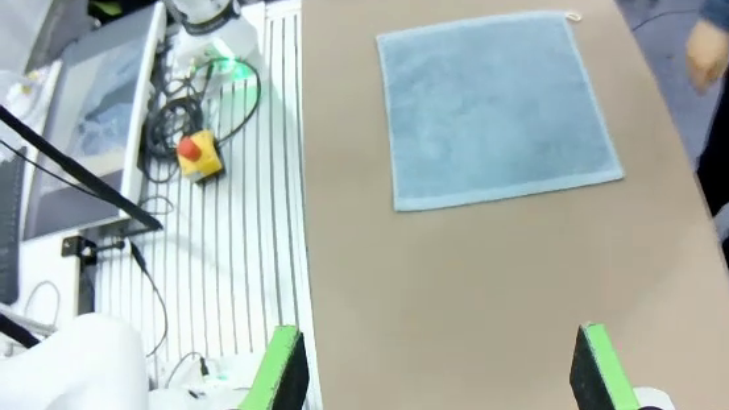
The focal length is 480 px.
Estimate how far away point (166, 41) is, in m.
1.05
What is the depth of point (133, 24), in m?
1.02
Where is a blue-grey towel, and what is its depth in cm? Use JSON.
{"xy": [496, 119], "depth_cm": 72.6}
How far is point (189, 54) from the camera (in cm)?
92.6
